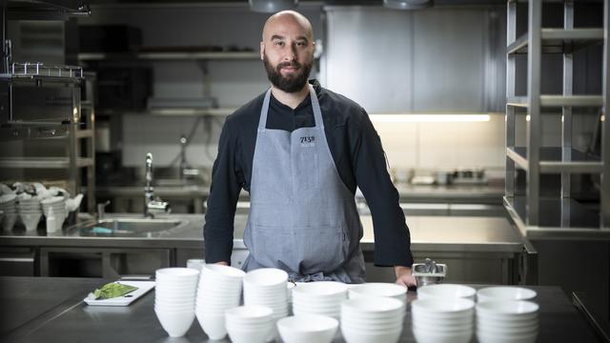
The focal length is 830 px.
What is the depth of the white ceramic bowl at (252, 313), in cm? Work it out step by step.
Opposite edges: (225, 313), (273, 313)
Physical size ≈ 13.2 cm
Size in the image = 273 − 225 = 48 px
Depth = focal length × physical size / size in the image = 830 × 13.2 / 48 = 228.2 cm
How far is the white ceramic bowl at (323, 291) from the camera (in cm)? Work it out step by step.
Opposite edges: (291, 291), (348, 290)
Physical size ≈ 16.7 cm
Size in the image = √((348 − 291)² + (291 − 290)²) = 57 px
Depth = focal length × physical size / size in the image = 830 × 16.7 / 57 = 243.2 cm
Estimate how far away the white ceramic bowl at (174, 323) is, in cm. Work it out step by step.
Opposite edges: (155, 314), (194, 314)
Physical size ≈ 11.2 cm
Size in the image = 194 − 155 = 39 px
Depth = focal length × physical size / size in the image = 830 × 11.2 / 39 = 238.4 cm
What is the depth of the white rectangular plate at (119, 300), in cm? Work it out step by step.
Opposite edges: (83, 301), (154, 282)
Physical size ≈ 24.9 cm
Size in the image = √((154 − 83)² + (301 − 282)²) = 73 px
Depth = focal length × physical size / size in the image = 830 × 24.9 / 73 = 283.1 cm
